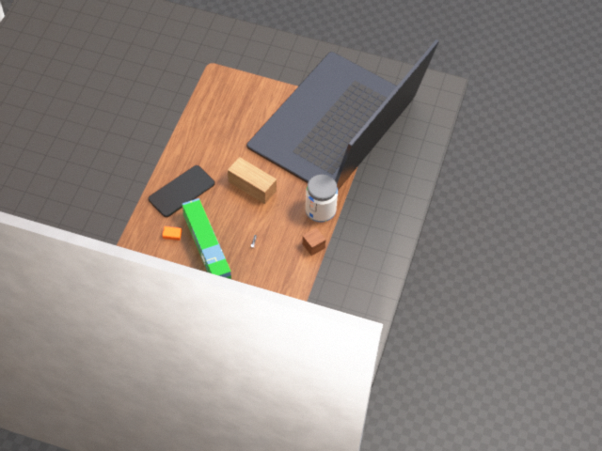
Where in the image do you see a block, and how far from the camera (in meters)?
(172, 233), 2.482 meters

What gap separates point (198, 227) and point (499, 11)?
67.19 inches

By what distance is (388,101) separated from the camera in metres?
2.43

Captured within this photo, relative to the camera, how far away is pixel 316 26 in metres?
3.68

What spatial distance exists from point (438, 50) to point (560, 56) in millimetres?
389

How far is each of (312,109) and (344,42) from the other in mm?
1021

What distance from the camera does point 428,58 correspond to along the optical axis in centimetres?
254.2

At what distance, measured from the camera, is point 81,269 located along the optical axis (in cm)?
201.0

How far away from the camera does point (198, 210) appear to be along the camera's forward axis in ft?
8.13

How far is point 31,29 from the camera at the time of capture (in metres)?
2.81

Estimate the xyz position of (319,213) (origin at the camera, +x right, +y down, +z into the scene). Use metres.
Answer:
(0.040, -0.026, 2.489)

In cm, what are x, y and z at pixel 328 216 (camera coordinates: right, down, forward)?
(6.1, -2.0, 250.6)

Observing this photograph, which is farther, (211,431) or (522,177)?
(522,177)

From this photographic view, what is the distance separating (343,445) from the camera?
90.17 inches

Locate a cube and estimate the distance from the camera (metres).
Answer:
(313, 241), 2.452 metres

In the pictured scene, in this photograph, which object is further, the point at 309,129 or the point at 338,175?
the point at 309,129

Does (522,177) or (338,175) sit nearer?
(338,175)

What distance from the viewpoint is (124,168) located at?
2590mm

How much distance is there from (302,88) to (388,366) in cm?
80.5
